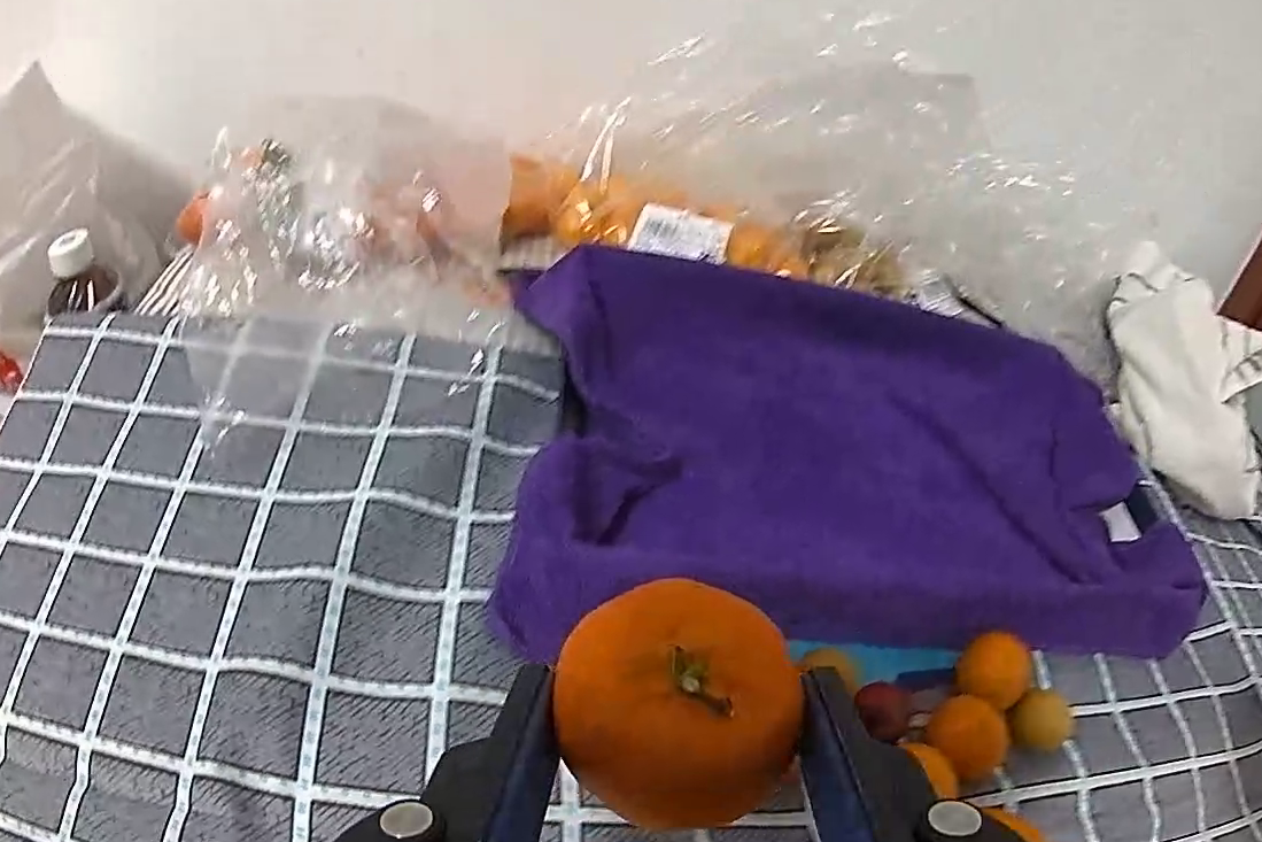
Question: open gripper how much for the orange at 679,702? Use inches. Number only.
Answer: 1.5

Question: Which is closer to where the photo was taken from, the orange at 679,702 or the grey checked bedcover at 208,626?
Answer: orange

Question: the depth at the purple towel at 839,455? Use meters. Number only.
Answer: 0.342

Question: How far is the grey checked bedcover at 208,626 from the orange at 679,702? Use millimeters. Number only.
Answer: 201

